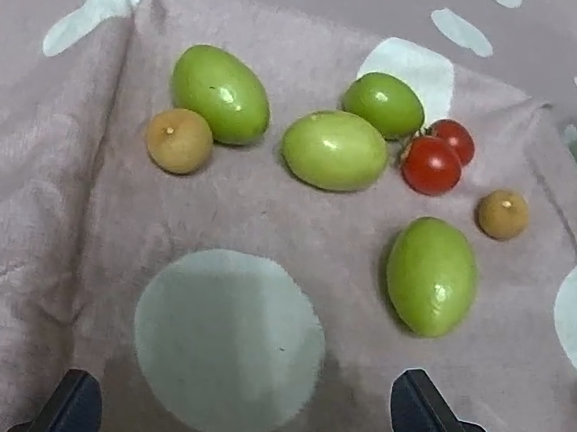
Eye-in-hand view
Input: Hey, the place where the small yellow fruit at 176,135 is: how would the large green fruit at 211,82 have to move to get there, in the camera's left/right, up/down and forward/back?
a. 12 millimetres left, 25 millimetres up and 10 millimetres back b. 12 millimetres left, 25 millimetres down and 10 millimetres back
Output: b
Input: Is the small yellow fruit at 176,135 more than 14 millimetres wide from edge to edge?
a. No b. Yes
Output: b
